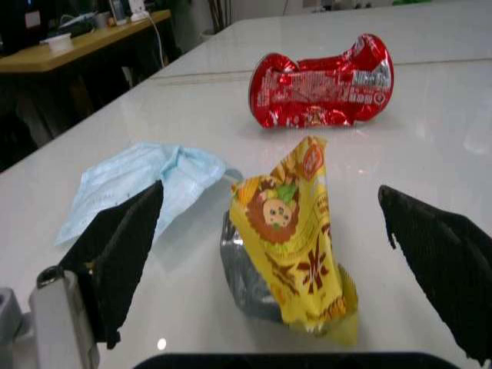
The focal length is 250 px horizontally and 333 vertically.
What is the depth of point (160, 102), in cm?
35.8
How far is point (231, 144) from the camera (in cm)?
24.9
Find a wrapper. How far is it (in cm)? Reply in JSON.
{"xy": [344, 88], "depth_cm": 22.6}
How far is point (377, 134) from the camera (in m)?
0.23
